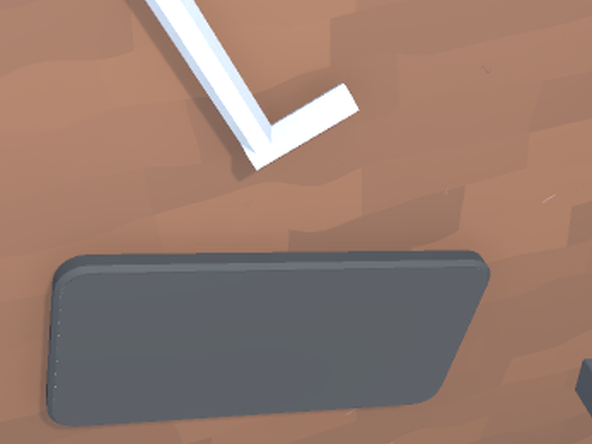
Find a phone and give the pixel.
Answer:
(253, 332)

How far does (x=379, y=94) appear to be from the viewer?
239mm

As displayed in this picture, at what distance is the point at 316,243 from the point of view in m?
0.266

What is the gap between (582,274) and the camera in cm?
31.1

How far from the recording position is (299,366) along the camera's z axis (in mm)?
286

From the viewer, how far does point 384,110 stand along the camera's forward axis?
242 mm

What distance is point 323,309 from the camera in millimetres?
273

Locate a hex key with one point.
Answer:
(205, 43)

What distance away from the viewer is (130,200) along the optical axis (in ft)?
0.774

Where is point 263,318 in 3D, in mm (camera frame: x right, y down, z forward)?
(-10, 30, 268)

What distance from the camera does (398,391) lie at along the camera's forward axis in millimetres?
310

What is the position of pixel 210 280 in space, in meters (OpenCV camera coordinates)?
(-0.025, 0.018, 0.252)
